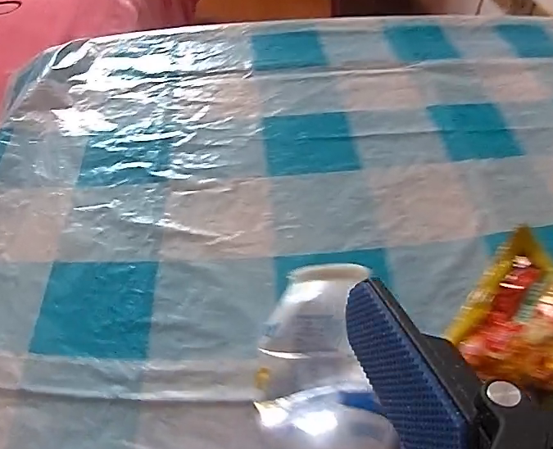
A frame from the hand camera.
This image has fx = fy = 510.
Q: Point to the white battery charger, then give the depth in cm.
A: I'd need a view that shows the white battery charger, and this one doesn't.
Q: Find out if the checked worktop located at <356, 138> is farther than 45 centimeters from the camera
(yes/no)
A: no
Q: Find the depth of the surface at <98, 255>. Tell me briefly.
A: Around 25.0 centimeters.
